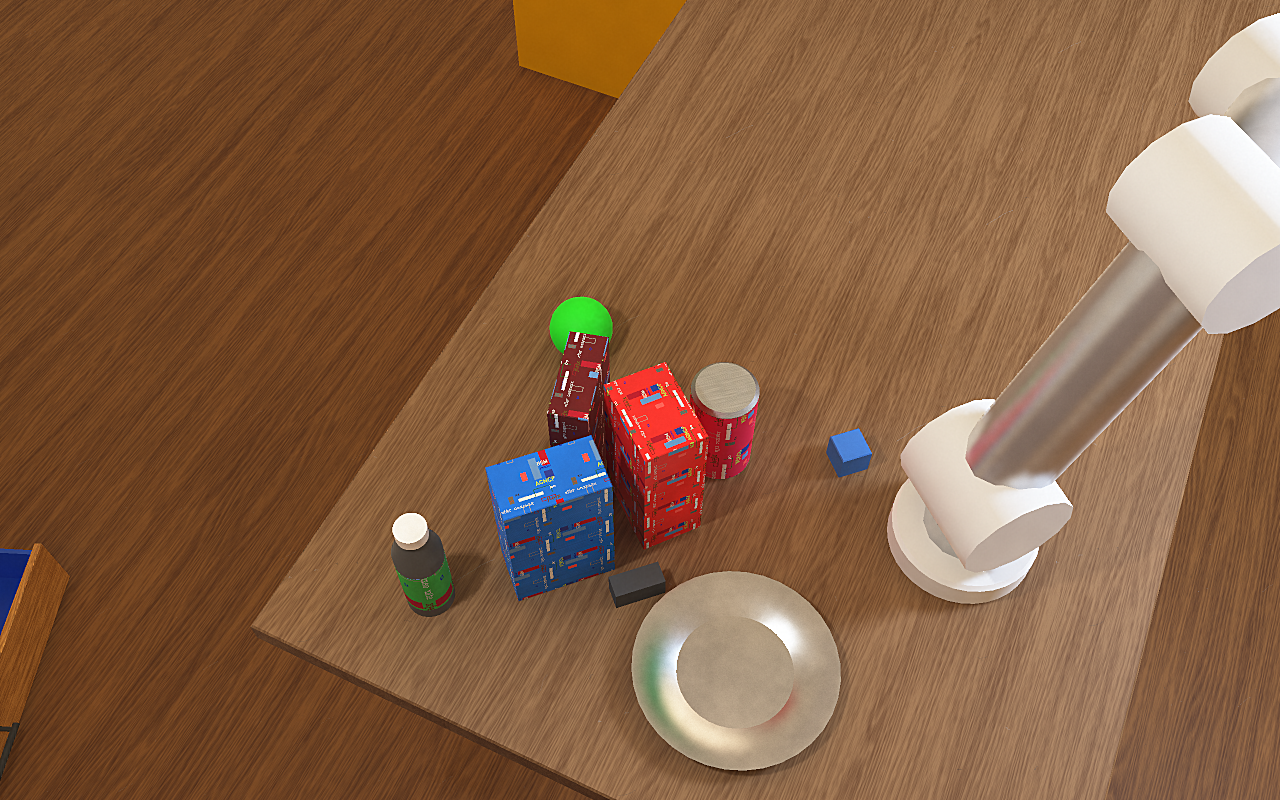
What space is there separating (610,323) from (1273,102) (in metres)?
0.650

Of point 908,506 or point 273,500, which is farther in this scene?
point 273,500

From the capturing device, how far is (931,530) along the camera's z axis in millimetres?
1166

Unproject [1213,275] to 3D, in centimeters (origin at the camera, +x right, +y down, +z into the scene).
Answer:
(39.7, -8.6, 84.6)

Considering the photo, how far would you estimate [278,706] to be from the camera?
2.048m

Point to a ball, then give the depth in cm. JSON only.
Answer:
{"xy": [579, 320], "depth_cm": 128.3}

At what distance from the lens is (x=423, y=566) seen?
1.084 m

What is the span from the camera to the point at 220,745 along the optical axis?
201.1cm

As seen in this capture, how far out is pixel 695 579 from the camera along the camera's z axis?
46.10 inches

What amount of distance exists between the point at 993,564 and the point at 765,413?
0.292 metres

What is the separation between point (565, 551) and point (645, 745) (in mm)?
188

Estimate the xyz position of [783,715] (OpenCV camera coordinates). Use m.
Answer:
(0.130, 0.286, 1.106)

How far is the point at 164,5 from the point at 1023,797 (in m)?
2.838

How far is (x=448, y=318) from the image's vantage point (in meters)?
2.508

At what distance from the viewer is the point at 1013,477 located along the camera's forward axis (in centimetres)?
105.6

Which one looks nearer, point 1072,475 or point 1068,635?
point 1068,635

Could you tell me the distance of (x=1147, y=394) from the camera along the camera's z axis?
4.307ft

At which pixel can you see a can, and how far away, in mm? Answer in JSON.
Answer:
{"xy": [726, 415], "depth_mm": 1151}

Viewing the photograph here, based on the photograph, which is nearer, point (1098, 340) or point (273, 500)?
point (1098, 340)
